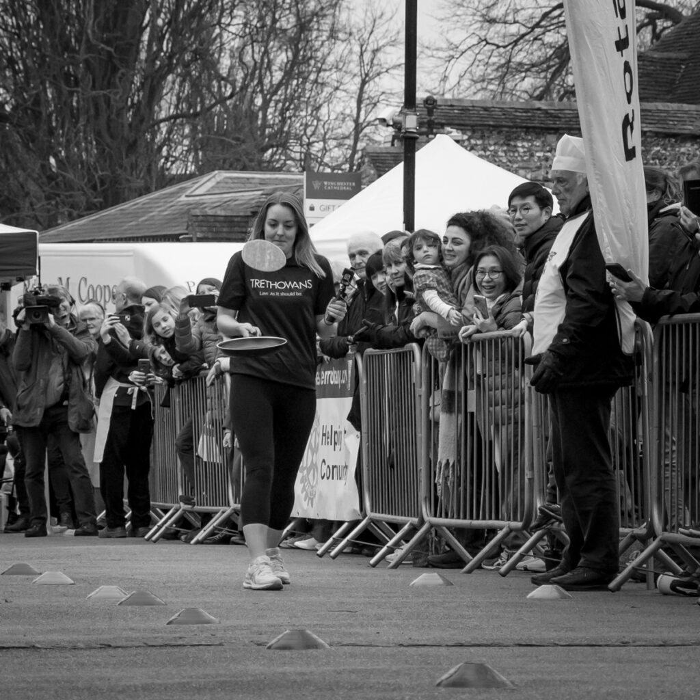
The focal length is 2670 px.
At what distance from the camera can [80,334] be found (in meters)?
23.0

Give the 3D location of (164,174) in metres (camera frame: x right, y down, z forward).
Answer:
(-4.55, -4.30, 65.61)

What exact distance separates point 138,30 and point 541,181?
71.5 ft

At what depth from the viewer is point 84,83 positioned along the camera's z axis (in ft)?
208

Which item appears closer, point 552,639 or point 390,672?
point 390,672

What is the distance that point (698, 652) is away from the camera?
800cm

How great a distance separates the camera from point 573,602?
10631 millimetres

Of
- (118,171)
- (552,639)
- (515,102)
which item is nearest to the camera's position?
(552,639)

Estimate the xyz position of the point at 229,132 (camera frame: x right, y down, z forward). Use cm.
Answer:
(-291, -525, 6444)

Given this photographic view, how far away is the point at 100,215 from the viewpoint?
59.2 m

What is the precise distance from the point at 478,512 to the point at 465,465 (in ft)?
0.87

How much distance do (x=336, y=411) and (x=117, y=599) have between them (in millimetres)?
6935

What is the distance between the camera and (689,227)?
1146cm

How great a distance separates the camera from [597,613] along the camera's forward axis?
32.5 ft

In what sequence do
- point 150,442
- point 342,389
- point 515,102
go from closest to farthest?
point 342,389 → point 150,442 → point 515,102

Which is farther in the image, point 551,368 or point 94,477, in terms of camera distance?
point 94,477

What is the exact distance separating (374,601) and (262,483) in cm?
140

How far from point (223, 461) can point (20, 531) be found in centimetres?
466

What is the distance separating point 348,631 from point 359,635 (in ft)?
0.66

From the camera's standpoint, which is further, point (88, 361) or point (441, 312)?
point (88, 361)

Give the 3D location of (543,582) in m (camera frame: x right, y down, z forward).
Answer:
(0.86, 1.03, 11.84)

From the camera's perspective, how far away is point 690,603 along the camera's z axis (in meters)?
10.7

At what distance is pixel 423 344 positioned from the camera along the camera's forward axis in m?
15.1
